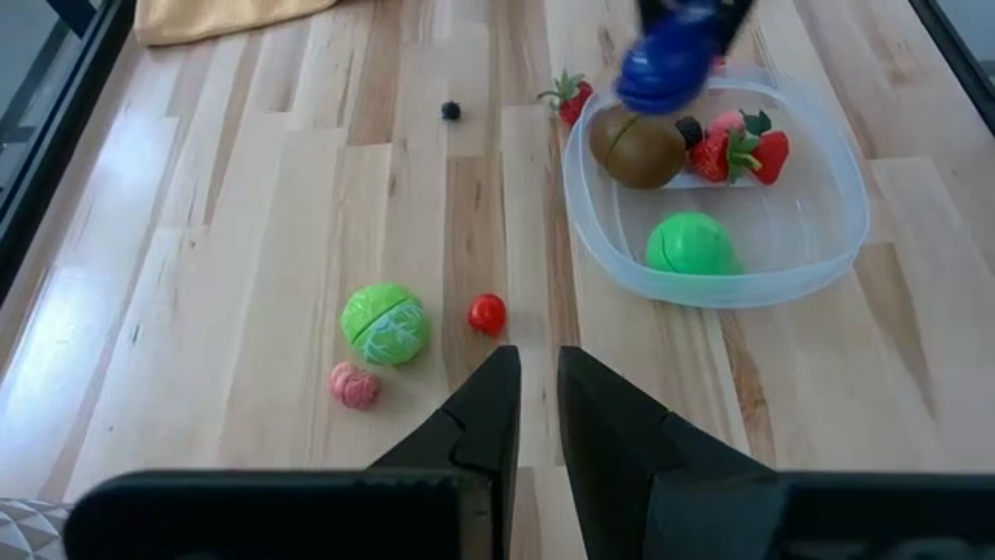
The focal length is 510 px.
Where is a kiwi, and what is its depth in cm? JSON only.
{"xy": [638, 148], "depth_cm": 33.1}
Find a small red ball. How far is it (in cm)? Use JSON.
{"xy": [485, 313], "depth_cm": 31.1}
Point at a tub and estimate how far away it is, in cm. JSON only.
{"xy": [719, 279], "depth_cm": 29.4}
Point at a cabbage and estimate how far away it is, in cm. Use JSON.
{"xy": [383, 324], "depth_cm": 29.1}
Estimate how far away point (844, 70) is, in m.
0.40
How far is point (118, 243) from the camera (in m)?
0.37
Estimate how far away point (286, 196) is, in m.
0.38
